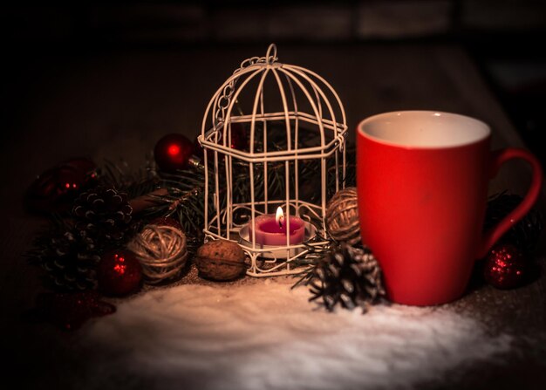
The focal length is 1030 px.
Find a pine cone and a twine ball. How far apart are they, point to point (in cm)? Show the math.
Pine cone: at (347, 278), depth ≈ 59.8 cm
Twine ball: at (160, 252), depth ≈ 62.9 cm
Gap across the image ≈ 11.3 cm
Depth gap = 62.9 - 59.8 = 3.1 cm
Straight-line distance = √(gap across the image² + depth gap²) = √(11.3² + 3.1²) = 11.7 cm
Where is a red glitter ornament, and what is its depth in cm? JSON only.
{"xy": [70, 308], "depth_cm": 60.0}
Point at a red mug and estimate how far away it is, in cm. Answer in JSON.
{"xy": [430, 200], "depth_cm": 57.6}
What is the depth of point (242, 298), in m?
0.62
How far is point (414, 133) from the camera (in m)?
0.63
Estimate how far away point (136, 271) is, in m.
0.62
